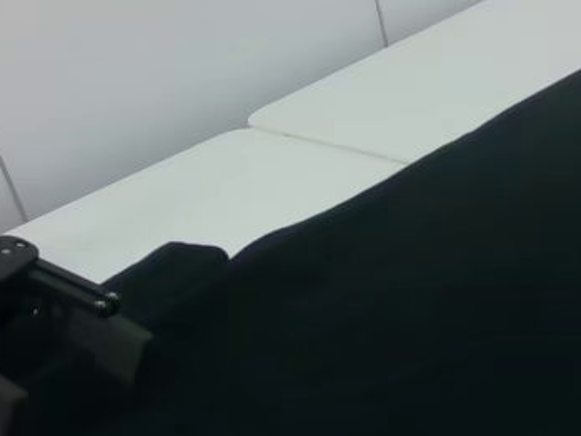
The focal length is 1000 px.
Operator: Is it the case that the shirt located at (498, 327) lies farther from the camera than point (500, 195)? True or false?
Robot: False.
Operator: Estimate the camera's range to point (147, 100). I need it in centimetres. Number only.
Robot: 89.6
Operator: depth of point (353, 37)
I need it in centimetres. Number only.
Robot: 100.2
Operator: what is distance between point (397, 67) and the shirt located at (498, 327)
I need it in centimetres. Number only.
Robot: 49.8
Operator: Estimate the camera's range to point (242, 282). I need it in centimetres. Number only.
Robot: 58.2
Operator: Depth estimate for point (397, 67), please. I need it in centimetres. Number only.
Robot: 93.5
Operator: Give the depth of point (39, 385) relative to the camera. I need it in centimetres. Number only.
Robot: 53.1
